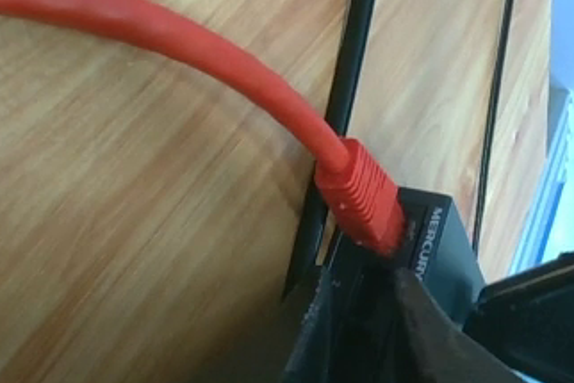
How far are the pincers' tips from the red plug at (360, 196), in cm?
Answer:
2.3 cm from the fingertips.
